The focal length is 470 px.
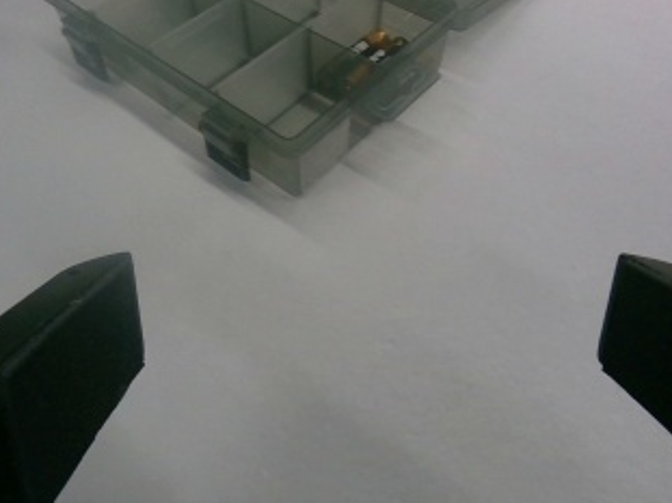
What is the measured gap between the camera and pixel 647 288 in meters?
0.082

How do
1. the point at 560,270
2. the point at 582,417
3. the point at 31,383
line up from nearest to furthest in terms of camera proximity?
the point at 31,383, the point at 582,417, the point at 560,270

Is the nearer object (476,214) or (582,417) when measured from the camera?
(582,417)

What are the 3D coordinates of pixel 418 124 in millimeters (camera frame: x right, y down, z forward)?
(45, -70, 257)

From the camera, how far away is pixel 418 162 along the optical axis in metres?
0.242

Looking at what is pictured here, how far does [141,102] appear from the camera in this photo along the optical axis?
266 millimetres

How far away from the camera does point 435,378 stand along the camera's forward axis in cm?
18.6

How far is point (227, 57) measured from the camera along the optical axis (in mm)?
268

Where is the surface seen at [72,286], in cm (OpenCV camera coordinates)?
(-4.2, 0.6, 7.4)

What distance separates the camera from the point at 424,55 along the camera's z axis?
245 mm

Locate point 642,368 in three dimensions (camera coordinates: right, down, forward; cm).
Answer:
(5.4, 2.1, 8.4)

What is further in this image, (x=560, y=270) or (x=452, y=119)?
(x=452, y=119)

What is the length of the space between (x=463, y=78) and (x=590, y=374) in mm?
176

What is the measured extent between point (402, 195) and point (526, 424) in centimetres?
11.4

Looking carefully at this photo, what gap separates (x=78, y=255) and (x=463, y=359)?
17.7 cm

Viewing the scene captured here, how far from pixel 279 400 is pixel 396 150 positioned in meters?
0.139

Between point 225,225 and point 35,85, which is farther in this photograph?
point 35,85

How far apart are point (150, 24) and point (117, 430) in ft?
0.741

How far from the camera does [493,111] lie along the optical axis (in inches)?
10.31

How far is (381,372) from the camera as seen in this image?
7.37 inches

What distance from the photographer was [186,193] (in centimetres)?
23.3

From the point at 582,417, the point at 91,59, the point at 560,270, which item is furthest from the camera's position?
the point at 91,59

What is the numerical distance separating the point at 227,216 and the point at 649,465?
0.197 metres
